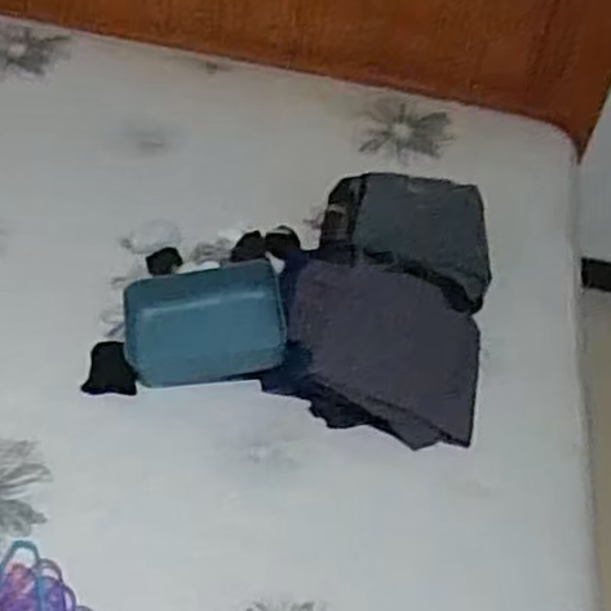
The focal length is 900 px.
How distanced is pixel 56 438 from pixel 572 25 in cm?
136.4

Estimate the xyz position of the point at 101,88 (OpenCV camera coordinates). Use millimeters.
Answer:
(-452, -476, 2016)

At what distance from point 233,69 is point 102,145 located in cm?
52.2

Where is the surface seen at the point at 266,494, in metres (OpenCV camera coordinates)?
(-0.054, 0.262, 1.223)

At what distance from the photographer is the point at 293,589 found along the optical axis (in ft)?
3.663

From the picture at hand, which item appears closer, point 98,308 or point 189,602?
point 189,602

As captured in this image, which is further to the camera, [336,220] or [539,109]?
[539,109]

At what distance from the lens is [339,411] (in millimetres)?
1374

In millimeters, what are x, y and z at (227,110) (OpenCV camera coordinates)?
(-172, -425, 2019)

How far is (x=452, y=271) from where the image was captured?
1601 millimetres

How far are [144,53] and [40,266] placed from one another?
2.686 ft

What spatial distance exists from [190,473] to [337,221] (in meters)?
0.587

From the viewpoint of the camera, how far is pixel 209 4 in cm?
220.6

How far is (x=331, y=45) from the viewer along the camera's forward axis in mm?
2184

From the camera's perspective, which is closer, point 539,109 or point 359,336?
point 359,336

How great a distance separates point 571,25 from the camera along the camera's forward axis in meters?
1.943

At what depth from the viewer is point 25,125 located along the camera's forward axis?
186.9cm

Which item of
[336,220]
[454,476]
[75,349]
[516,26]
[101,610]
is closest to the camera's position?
[101,610]

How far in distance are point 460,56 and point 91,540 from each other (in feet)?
4.588

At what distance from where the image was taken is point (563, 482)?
1.251 meters

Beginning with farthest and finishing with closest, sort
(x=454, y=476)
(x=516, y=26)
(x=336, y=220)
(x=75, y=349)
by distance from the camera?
(x=516, y=26), (x=336, y=220), (x=75, y=349), (x=454, y=476)

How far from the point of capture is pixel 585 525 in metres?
1.234

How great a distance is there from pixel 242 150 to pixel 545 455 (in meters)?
0.919
